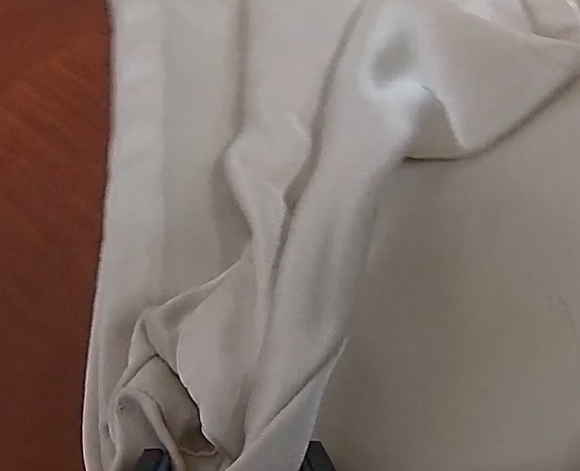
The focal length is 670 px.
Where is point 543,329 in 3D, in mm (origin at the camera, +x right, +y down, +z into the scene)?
(75, 26, 186)

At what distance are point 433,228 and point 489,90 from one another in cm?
6.2

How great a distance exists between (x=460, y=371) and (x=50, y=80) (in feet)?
0.556

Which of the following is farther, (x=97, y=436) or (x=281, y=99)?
(x=281, y=99)

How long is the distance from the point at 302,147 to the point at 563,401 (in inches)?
4.07

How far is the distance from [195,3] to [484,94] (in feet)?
0.366

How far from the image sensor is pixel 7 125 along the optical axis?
21.5 cm

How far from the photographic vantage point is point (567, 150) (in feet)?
0.737

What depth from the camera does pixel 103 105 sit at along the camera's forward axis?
0.726ft

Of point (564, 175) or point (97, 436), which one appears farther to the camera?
point (564, 175)

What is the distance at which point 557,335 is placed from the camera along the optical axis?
0.185 metres

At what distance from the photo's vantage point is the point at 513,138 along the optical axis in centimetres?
22.6

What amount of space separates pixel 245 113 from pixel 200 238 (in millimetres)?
47

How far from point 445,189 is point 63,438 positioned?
13.7 centimetres

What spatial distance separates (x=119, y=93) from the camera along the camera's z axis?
8.39 inches

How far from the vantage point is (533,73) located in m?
0.235

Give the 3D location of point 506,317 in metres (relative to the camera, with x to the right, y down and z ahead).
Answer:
(0.064, 0.023, 0.189)

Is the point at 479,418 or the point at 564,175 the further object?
the point at 564,175

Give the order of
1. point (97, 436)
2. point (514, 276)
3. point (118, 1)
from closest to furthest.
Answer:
1. point (97, 436)
2. point (514, 276)
3. point (118, 1)

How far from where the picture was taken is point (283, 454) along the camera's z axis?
0.132 metres

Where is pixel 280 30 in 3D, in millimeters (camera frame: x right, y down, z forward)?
(-3, -72, 229)

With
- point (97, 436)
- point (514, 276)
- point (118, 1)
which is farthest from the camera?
point (118, 1)

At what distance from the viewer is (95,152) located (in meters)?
0.209
